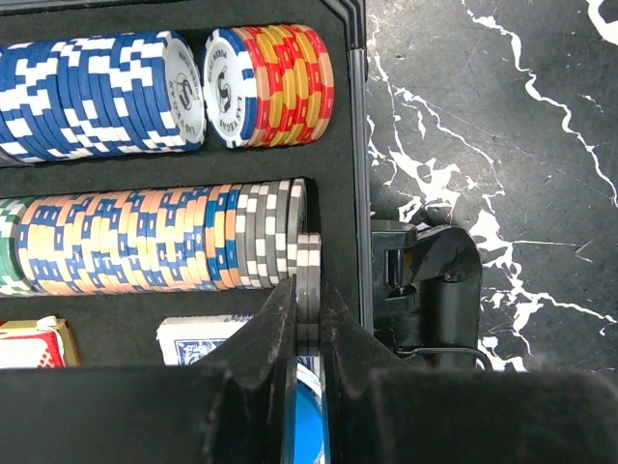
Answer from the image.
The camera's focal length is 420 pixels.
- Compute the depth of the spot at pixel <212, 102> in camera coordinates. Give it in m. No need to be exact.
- 0.15 metres
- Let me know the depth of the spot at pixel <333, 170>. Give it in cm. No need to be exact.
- 15 centimetres
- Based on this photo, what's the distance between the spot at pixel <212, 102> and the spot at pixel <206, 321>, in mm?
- 83 millimetres
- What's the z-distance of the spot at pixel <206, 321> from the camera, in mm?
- 165 millimetres
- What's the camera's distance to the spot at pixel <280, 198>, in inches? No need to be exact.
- 6 inches
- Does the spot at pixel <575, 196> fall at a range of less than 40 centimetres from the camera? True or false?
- true
